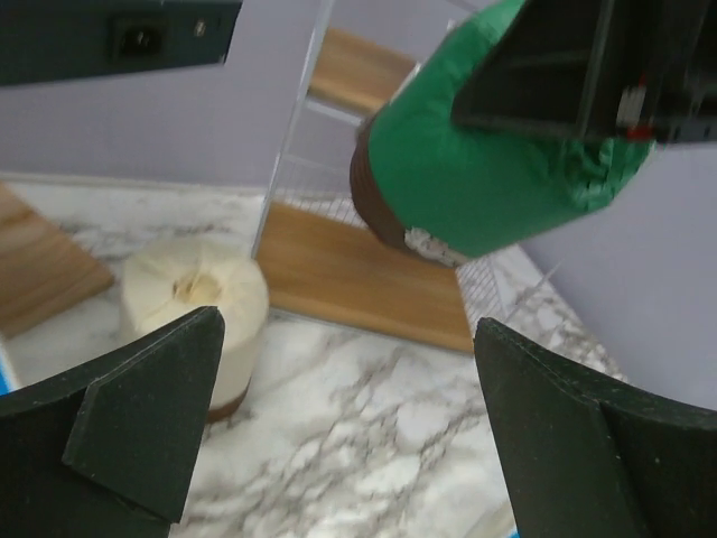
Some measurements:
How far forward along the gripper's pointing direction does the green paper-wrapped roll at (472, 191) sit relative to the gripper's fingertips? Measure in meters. 0.081 meters
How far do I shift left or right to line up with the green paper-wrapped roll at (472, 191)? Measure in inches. right 2.3 inches
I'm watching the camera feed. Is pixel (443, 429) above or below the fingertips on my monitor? below
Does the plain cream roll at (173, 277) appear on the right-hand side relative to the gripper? no
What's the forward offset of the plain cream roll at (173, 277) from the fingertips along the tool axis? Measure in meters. 0.132 meters
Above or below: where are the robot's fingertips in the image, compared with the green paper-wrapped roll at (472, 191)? below
